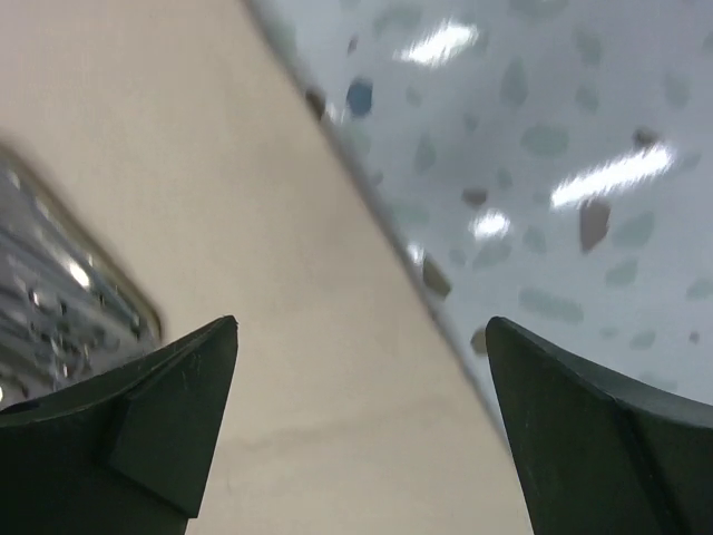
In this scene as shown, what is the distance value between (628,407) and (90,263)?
287mm

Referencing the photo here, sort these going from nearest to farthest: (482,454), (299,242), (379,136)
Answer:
(379,136)
(299,242)
(482,454)

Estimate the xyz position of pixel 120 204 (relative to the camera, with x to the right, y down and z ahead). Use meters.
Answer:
(-0.135, -0.039, 0.241)

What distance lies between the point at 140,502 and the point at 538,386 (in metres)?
0.091

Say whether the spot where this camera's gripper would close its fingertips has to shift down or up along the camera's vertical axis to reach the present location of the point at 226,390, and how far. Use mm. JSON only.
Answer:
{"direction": "down", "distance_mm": 19}

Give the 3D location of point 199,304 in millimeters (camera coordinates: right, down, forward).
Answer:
(-99, 18, 263)

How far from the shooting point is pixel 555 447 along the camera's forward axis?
96mm

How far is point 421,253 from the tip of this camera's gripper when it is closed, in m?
0.073

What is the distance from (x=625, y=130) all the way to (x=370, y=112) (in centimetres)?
10.0

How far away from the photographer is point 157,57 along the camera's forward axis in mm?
196

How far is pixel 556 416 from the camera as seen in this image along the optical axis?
96mm

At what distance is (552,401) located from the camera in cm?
9.8

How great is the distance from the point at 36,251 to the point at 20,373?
137 mm

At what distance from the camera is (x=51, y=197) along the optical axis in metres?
0.250

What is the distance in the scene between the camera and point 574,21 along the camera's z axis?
0.153 m

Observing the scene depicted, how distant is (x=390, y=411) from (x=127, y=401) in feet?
0.669

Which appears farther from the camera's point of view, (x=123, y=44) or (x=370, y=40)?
(x=123, y=44)

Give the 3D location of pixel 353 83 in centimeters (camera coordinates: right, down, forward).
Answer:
(-0.5, -7.9, 18.1)

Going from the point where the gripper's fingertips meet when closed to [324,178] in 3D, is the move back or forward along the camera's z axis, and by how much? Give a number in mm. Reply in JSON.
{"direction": "forward", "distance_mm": 55}

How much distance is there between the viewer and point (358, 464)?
298 mm

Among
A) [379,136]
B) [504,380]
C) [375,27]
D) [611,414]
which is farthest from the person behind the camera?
[379,136]

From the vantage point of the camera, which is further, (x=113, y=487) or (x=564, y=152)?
(x=564, y=152)

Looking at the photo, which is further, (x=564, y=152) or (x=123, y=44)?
(x=123, y=44)

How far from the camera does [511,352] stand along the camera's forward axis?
124mm

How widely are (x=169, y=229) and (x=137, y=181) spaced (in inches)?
1.16

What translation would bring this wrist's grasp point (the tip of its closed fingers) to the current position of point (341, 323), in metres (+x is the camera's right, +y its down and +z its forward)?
(-0.012, 0.009, 0.094)

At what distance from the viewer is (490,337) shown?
0.148 m
